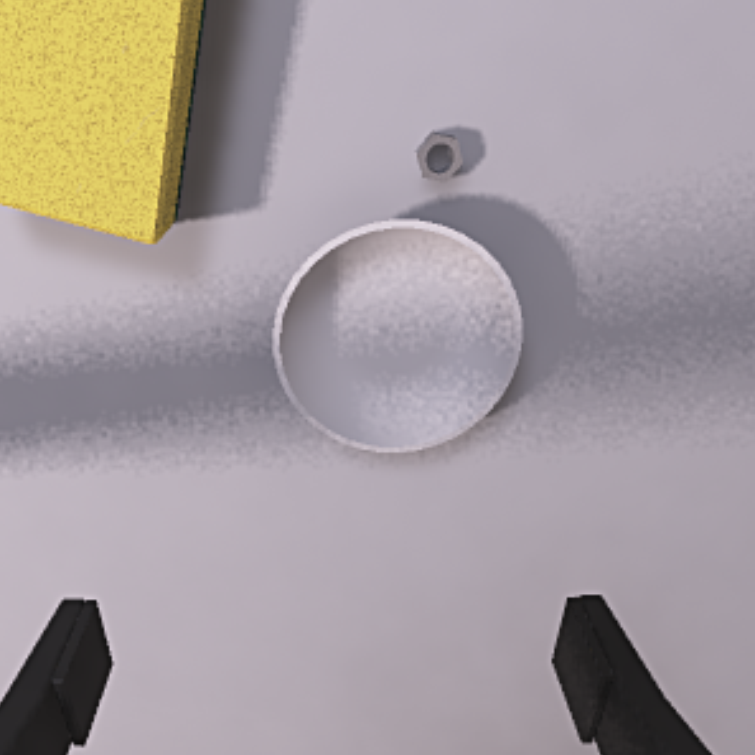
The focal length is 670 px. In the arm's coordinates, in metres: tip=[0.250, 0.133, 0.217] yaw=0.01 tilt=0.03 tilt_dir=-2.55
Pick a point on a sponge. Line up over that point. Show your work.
Sponge: at (74, 16)
Spot straight below the gripper: (342, 272)
Error right in the picture ≈ -0.087 m
Error up in the picture ≈ 0.092 m
Picture right, in the arm's axes = (cos(yaw), sin(yaw)) = (cos(0.01), sin(0.01)) = (1.000, 0.010)
Picture up, in the arm's axes = (-sin(yaw), cos(yaw)) = (-0.010, 1.000)
Move = error right · picture right + error up · picture up = -0.087 · (1.000, 0.010) + 0.092 · (-0.010, 1.000) = (-0.088, 0.091) m
New position = tip + move = (0.250, 0.133) + (-0.088, 0.091) = (0.162, 0.224) m
Length of the move = √((-0.088)² + 0.091²) = 0.127 m
Lined up to begin with (within 0.02 m)? 0.127 ≥ 0.02, so no
